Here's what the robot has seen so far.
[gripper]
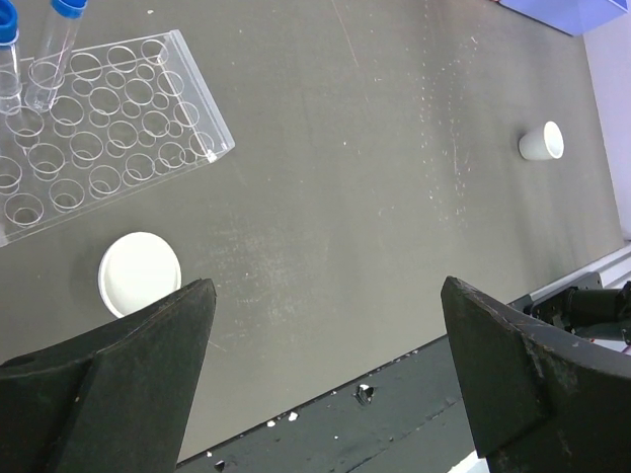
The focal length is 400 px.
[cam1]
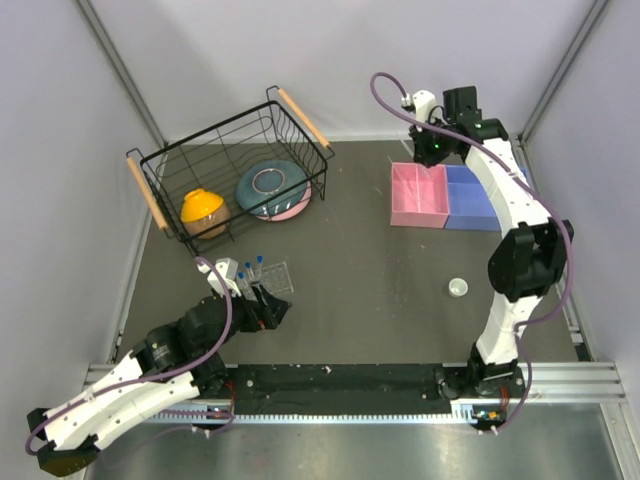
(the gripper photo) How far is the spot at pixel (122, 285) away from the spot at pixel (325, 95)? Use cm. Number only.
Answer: 21.8
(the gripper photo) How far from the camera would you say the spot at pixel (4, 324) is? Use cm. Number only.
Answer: 20.2
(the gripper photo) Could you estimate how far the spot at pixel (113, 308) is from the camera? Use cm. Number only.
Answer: 20.8
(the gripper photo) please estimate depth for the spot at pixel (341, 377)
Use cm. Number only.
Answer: 31.0
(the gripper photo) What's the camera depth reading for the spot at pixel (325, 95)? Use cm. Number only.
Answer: 33.2
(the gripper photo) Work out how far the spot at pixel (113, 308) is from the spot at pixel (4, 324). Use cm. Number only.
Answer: 5.3
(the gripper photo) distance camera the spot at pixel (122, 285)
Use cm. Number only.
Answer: 21.6
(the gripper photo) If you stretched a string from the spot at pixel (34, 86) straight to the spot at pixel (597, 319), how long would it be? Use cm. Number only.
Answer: 56.3
